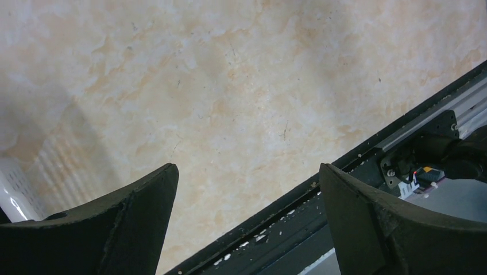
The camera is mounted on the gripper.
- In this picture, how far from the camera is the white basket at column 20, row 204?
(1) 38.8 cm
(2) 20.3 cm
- 2
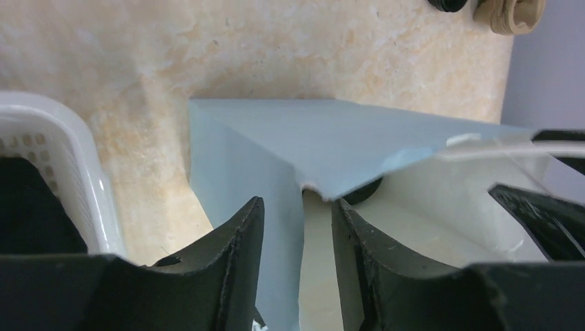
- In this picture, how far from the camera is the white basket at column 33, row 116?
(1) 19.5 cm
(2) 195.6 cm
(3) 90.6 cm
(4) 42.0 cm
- 1
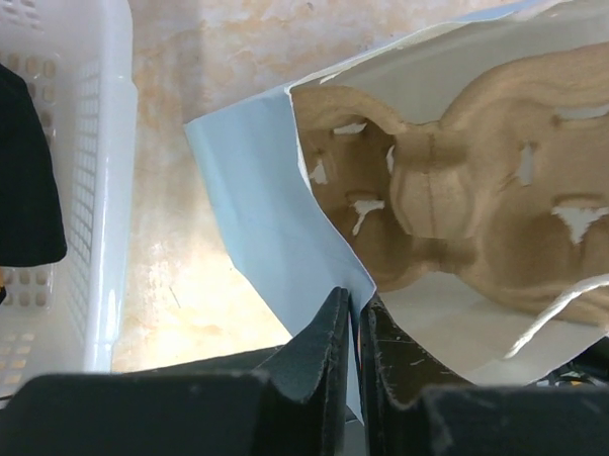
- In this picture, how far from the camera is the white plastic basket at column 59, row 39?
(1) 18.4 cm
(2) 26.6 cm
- 2
